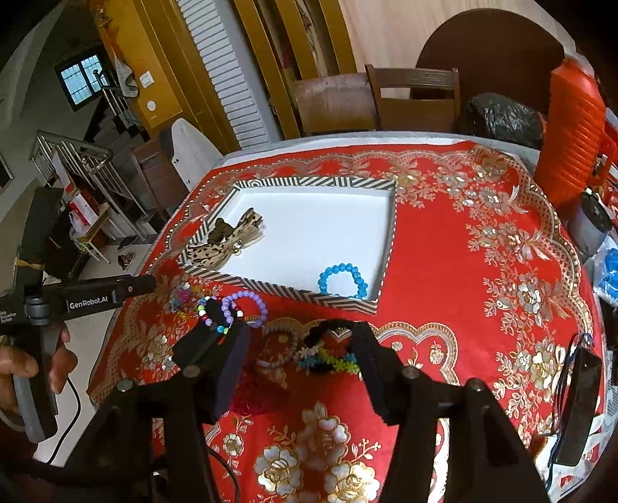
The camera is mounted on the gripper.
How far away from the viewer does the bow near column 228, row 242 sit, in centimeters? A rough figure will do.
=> 39 centimeters
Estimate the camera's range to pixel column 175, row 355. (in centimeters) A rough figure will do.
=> 28 centimeters
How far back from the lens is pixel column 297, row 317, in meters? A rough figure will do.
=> 0.29 meters
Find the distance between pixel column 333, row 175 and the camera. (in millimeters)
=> 471 millimeters
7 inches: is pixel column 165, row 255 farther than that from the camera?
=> yes
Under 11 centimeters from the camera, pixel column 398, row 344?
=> no
